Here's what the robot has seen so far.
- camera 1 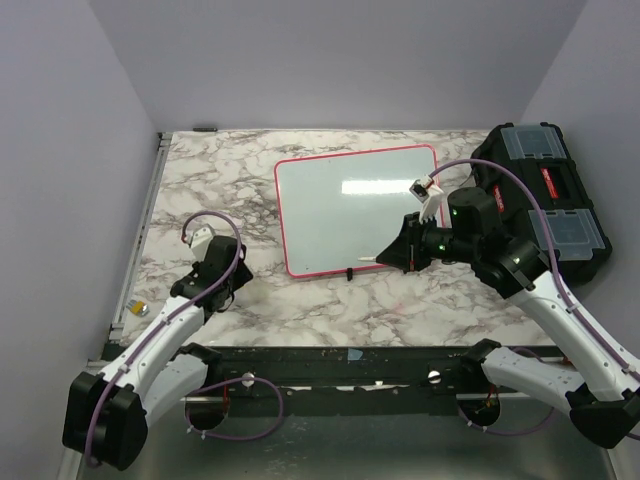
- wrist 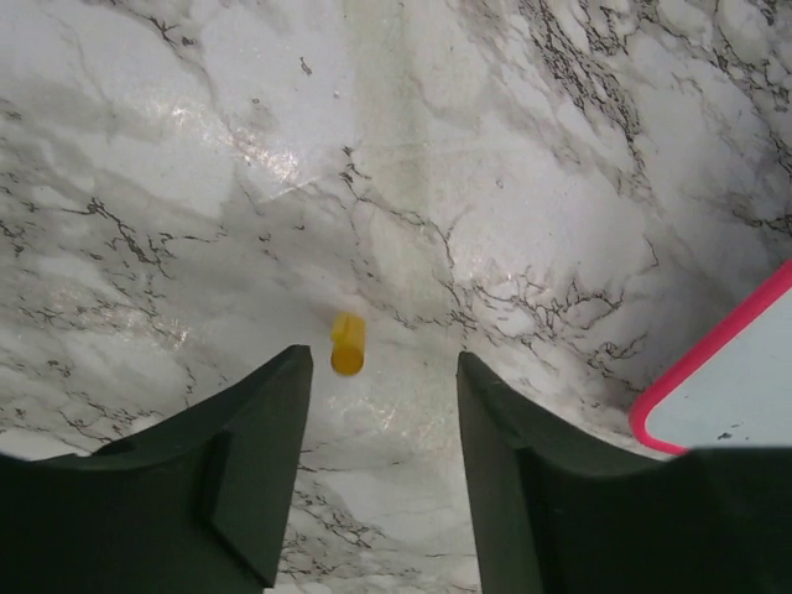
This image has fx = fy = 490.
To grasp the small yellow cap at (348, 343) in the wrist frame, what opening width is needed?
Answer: 0.5 in
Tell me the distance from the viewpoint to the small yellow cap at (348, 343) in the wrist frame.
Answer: 7.0 in
